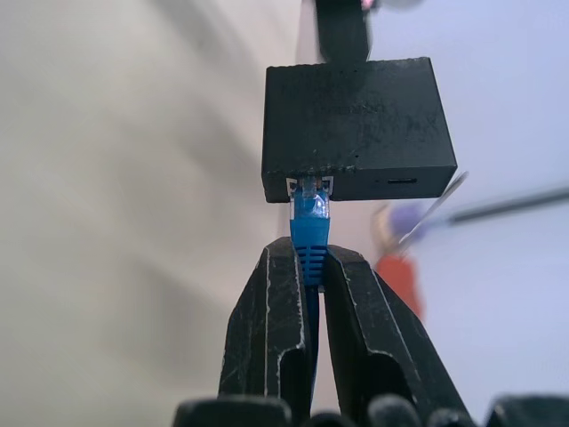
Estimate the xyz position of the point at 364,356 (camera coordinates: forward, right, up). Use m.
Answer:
(0.060, 0.014, -0.024)

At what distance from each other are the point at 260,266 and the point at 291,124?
0.176 ft

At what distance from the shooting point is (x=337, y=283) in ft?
0.26

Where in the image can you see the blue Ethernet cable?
(309,235)

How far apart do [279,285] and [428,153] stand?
67 mm

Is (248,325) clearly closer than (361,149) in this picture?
Yes

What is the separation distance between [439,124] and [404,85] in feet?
0.06

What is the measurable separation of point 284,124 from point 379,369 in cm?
8.0

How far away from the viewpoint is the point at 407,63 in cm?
12.6

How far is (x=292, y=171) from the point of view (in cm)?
10.6

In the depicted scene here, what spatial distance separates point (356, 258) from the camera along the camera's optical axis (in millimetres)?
89

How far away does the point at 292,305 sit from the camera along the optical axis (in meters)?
0.07

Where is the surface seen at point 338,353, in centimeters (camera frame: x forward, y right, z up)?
(7.2, 1.2, -2.9)

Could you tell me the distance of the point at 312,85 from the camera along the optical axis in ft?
0.40

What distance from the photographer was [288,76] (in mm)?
125

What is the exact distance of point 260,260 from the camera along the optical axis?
3.32 inches

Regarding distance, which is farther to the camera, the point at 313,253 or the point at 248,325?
the point at 313,253
